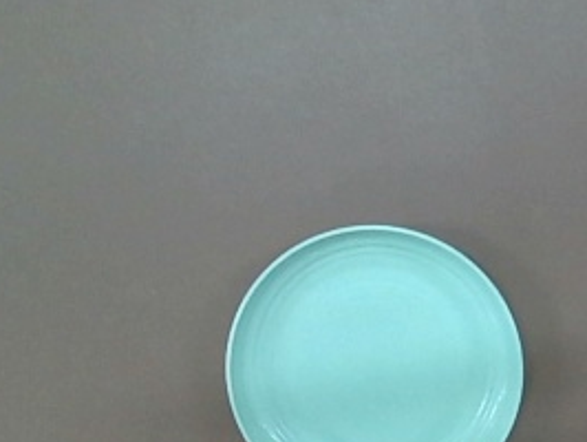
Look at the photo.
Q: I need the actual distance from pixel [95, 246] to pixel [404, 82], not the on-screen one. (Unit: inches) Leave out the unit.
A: 9.2
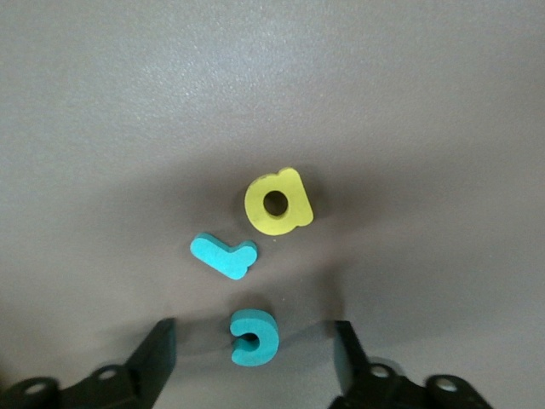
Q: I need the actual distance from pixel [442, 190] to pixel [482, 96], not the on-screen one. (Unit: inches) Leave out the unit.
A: 1.6
